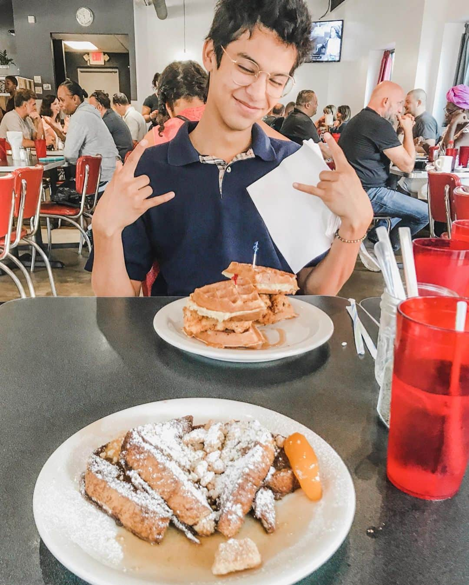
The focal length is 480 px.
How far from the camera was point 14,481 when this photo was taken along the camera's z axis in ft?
2.02

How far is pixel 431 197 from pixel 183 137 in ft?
8.91

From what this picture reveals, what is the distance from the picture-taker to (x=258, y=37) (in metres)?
1.42

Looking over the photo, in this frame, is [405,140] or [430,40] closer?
[405,140]

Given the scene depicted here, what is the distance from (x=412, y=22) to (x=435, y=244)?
31.2ft

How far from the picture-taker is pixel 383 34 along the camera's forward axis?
10.1 m

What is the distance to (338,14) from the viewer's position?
12.5m

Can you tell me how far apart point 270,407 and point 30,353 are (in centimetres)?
51

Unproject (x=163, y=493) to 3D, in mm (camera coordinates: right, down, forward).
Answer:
(-79, 226, 536)

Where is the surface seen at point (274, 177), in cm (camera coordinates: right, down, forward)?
(13, -38, 156)

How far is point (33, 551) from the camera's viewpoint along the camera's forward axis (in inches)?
20.1

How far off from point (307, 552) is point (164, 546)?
147mm

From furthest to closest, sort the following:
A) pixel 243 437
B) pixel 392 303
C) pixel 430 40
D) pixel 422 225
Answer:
1. pixel 430 40
2. pixel 422 225
3. pixel 392 303
4. pixel 243 437

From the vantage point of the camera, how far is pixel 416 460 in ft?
1.97

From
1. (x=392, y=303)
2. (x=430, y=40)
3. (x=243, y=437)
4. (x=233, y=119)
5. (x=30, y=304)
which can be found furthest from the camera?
(x=430, y=40)

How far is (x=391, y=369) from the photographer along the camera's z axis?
77 cm

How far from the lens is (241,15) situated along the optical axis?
4.67 feet

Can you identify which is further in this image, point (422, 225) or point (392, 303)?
point (422, 225)

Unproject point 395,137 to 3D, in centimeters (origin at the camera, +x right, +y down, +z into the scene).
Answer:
(153, -147, 454)

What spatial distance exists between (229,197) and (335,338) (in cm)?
73

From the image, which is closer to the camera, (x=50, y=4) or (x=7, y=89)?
(x=7, y=89)

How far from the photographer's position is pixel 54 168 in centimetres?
529

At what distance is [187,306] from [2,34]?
15.6 meters
